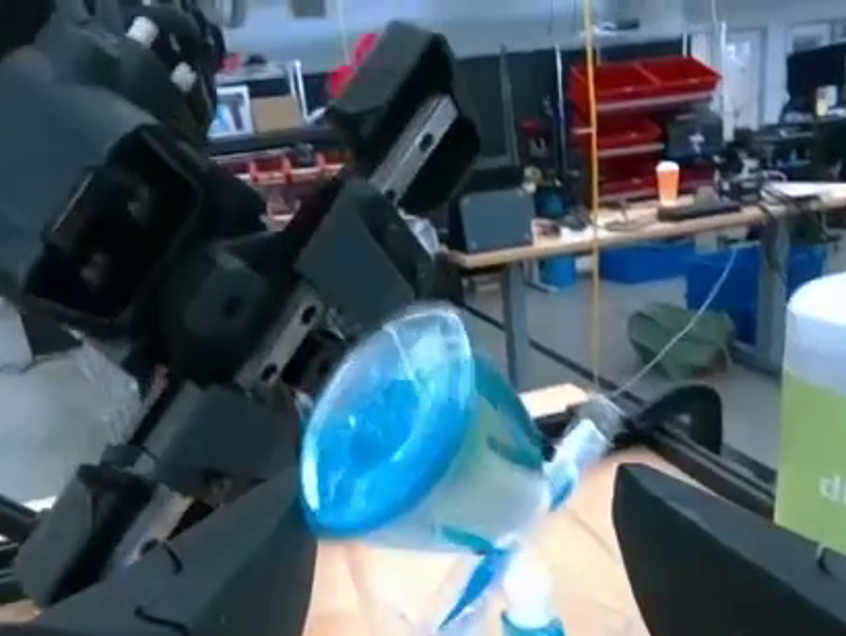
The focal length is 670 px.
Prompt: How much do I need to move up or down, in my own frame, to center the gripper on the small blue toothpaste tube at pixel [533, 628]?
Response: That's 16.6 centimeters down, gripper frame.

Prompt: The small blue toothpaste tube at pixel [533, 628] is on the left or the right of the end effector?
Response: It's right for the small blue toothpaste tube at pixel [533, 628].

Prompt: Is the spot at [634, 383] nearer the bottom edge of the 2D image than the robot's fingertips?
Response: No.

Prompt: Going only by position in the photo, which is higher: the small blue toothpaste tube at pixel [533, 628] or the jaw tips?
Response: In the photo, the jaw tips appear higher than the small blue toothpaste tube at pixel [533, 628].

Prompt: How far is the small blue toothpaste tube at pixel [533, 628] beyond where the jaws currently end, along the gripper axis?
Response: 15.5 centimeters.

